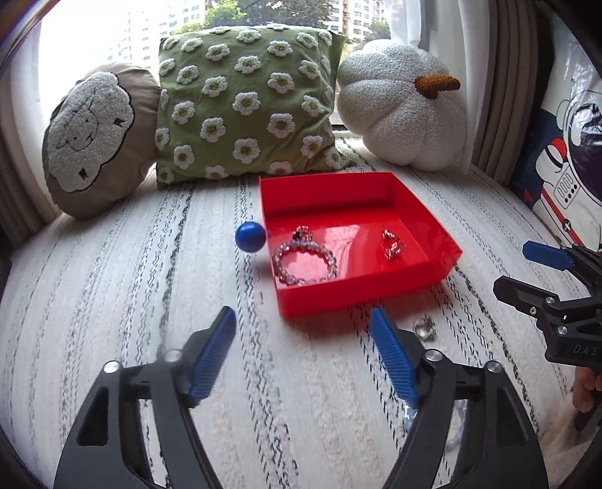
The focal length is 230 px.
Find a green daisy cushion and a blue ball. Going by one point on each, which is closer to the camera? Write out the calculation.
Green daisy cushion: at (247, 99), depth ≈ 32.7 cm
Blue ball: at (249, 236), depth ≈ 23.7 cm
Comparison: 23.7 < 32.7
Answer: blue ball
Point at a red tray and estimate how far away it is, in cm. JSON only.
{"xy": [348, 211], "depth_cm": 33.7}
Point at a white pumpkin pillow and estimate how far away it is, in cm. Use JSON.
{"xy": [396, 100], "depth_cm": 36.4}
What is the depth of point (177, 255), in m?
0.274
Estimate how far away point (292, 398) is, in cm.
16.3
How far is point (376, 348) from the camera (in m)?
0.194
